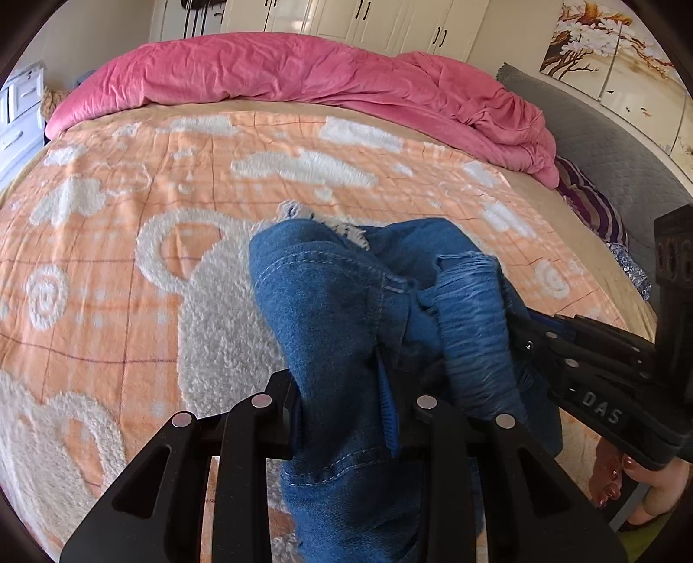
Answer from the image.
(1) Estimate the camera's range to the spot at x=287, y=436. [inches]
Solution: It's about 2.6 inches away.
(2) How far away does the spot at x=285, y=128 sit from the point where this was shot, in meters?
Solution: Maybe 0.372 meters.
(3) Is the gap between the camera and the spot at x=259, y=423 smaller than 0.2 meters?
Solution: yes
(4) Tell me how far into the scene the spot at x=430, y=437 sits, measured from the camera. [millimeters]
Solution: That's 61 millimeters.
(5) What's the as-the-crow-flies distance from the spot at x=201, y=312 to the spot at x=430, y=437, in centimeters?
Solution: Straight line: 15.0 centimeters.
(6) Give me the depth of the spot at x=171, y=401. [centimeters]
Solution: The depth is 11.4 centimeters.
